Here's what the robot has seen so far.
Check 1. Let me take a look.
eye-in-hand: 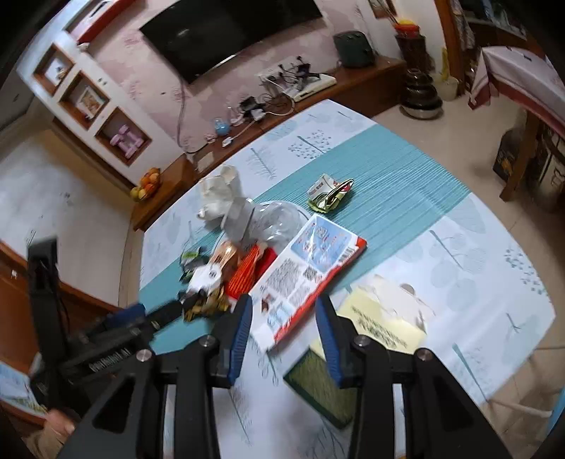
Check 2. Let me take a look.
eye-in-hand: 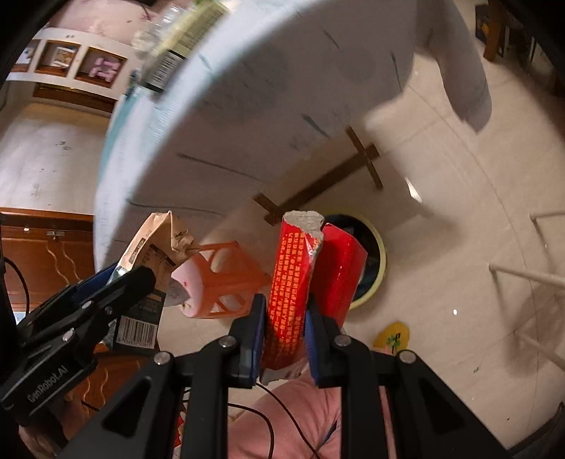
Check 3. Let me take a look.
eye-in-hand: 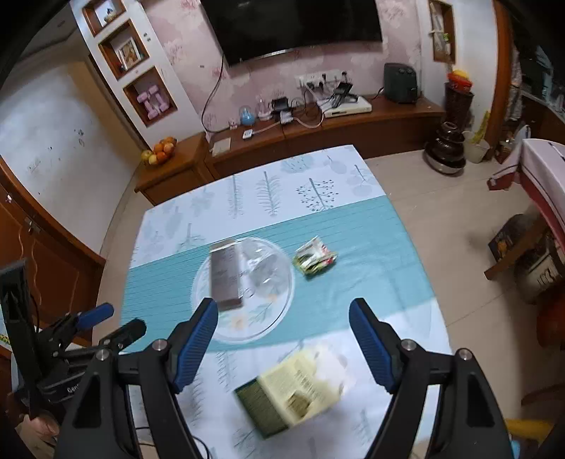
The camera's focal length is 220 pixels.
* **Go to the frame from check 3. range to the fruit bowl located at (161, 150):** 1113 millimeters.
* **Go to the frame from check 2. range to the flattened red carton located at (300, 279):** 104 millimeters.
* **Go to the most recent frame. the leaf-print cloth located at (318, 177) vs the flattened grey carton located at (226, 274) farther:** The leaf-print cloth.
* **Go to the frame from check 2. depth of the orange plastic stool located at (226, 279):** 732 millimeters.
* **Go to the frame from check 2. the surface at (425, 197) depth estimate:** 569 millimeters.
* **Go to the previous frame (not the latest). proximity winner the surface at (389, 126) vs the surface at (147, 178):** The surface at (147, 178).
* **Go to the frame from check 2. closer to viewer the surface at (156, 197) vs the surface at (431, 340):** The surface at (156, 197).
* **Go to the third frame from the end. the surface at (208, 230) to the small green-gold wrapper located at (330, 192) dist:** 252 millimeters.
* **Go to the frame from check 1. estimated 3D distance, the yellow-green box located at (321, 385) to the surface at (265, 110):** 1474 millimeters.
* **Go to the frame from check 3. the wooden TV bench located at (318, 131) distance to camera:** 1151 millimeters.
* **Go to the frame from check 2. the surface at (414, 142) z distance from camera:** 580 millimeters.
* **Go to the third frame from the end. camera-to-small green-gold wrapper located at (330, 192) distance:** 277 millimeters.
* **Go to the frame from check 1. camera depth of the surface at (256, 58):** 1069 millimeters.
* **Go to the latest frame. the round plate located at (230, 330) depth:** 332 millimeters.
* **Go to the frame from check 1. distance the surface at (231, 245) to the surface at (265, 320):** 121 millimeters.
